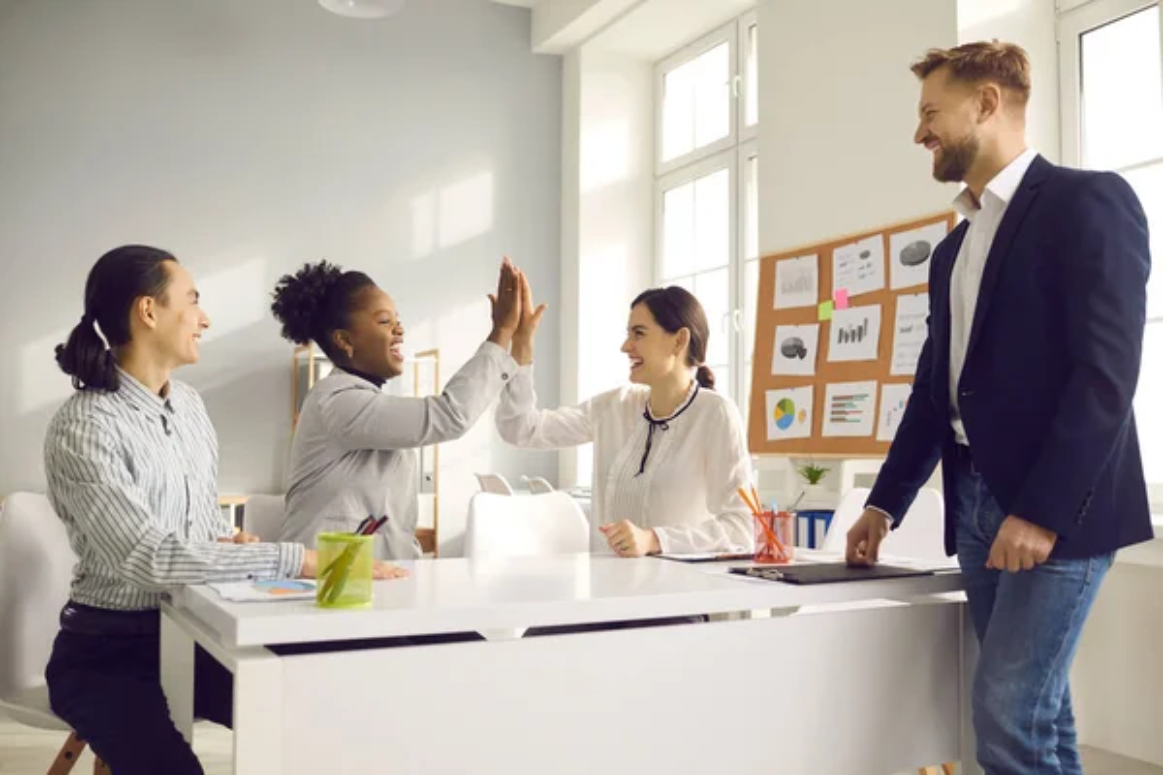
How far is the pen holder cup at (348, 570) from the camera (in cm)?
132.1
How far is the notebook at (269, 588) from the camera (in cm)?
140.0
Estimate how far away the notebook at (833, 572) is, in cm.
173.3
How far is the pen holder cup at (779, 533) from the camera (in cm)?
194.6
